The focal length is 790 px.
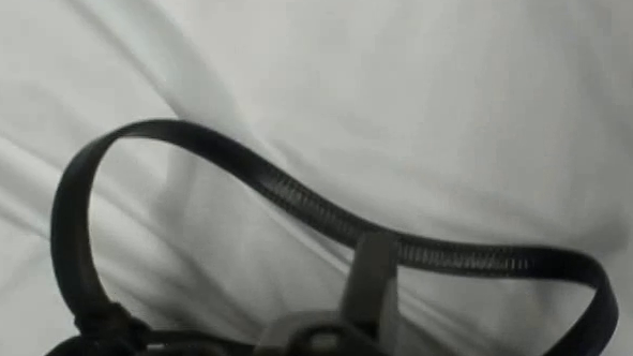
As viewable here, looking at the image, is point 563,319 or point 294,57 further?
point 294,57

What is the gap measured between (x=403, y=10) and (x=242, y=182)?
11.6cm

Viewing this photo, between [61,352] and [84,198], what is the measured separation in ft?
0.189

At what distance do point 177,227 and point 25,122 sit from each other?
9.5cm

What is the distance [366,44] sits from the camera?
366 mm

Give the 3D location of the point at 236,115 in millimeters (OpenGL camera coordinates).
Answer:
(-37, 31, -392)

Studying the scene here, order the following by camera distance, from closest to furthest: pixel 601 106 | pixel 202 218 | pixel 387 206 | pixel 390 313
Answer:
pixel 390 313 → pixel 601 106 → pixel 387 206 → pixel 202 218

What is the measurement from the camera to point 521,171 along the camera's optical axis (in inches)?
13.88

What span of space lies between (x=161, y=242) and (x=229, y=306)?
46mm

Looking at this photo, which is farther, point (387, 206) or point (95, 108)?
point (95, 108)

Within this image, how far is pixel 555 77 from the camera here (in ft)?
1.117

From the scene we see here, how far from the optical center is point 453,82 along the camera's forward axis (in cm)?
35.6

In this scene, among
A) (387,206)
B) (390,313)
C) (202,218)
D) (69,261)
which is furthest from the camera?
(202,218)

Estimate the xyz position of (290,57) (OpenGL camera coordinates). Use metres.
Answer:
(-0.011, 0.057, -0.379)

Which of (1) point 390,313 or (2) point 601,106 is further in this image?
(2) point 601,106

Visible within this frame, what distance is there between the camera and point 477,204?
36.2 cm

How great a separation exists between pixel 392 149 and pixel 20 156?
0.190m

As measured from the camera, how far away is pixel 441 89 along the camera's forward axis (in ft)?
1.176

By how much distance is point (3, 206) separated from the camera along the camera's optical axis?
17.20 inches

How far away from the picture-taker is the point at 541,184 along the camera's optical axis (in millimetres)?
351

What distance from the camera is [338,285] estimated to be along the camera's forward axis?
0.388 meters

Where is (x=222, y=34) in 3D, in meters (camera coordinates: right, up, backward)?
(-0.044, 0.069, -0.389)

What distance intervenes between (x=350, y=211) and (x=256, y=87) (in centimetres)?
7.5
